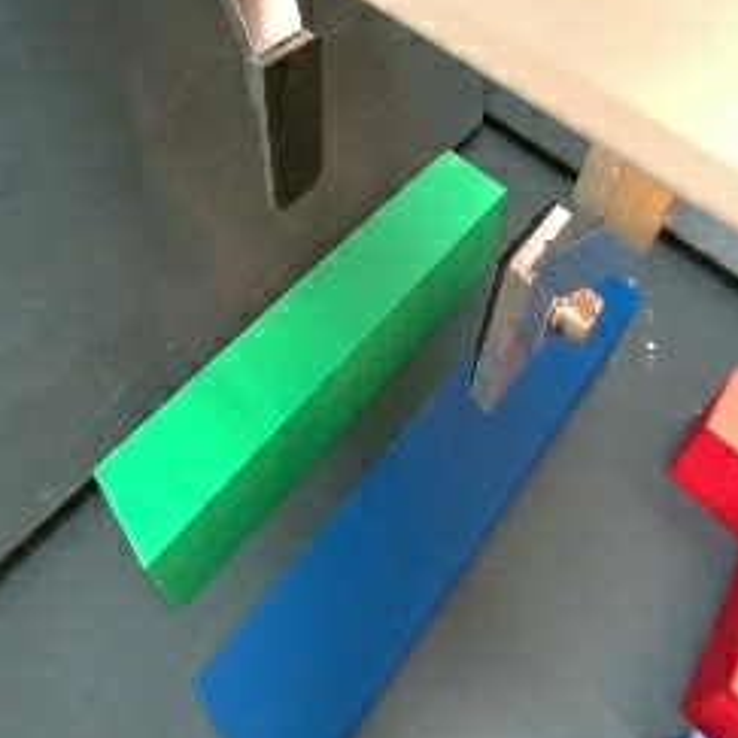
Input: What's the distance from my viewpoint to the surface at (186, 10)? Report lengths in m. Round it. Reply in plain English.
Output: The surface at (186, 10) appears at a camera distance of 0.21 m.
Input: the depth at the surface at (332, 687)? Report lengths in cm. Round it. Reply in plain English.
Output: From the lens, the surface at (332, 687) is about 13 cm away.
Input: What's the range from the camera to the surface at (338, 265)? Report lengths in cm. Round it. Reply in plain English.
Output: From the lens, the surface at (338, 265) is about 21 cm away.
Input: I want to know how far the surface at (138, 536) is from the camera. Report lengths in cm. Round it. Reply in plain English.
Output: Looking through the camera, the surface at (138, 536) is about 15 cm away.
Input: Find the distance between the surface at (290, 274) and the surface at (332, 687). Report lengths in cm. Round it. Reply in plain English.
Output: The surface at (332, 687) lies at a distance from the surface at (290, 274) of about 15 cm.
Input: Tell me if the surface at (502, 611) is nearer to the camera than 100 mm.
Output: No
